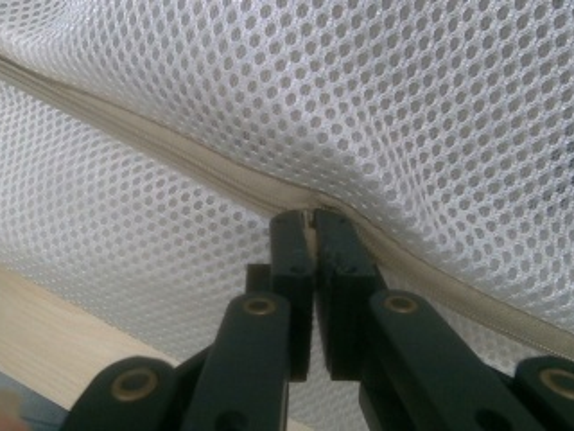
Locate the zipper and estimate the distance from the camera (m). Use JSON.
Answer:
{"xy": [309, 218], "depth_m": 0.096}

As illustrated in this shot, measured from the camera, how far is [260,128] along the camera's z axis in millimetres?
108

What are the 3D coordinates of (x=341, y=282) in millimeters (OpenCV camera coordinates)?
(10, 13, 73)

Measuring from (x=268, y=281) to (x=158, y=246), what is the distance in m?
0.045

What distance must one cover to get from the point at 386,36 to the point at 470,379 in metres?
0.069

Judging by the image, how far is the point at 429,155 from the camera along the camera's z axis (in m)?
0.093

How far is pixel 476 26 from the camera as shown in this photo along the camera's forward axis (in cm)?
8.4

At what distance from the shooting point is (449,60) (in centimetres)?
8.6

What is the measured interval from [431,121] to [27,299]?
227 millimetres

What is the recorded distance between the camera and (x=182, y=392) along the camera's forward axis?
57 millimetres

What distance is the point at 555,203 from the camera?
0.093m

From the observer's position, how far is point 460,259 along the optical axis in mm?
102

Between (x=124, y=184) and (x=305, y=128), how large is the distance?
0.056m

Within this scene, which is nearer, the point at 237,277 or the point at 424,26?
the point at 424,26

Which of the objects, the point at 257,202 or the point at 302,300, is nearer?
the point at 302,300

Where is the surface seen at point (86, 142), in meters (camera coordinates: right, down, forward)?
(-0.065, -0.024, 0.124)

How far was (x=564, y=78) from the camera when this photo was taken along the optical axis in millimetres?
84
